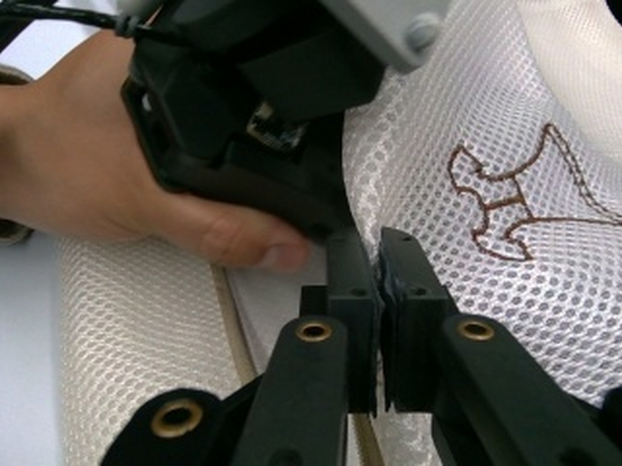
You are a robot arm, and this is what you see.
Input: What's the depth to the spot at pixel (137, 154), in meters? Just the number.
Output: 0.125
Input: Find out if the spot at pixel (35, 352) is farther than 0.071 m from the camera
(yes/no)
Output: Yes.
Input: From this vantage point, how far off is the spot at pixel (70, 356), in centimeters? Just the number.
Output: 16.8
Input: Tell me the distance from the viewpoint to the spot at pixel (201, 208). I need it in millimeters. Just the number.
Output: 127
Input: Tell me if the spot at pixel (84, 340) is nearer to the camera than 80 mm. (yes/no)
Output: No.
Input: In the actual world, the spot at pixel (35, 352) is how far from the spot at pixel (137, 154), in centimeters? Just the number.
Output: 10.8
